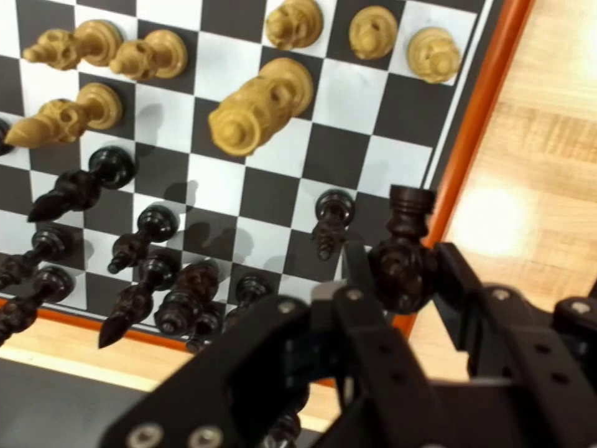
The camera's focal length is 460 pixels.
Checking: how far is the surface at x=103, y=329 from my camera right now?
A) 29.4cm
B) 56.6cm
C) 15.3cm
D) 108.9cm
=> A
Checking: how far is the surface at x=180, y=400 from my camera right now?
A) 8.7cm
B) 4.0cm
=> A
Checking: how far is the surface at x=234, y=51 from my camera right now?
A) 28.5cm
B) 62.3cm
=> A
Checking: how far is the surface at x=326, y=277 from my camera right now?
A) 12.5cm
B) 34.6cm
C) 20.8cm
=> B
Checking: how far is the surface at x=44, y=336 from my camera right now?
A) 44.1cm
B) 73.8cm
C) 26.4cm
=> A
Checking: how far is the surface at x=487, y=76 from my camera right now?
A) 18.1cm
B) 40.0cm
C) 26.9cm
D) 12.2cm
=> C
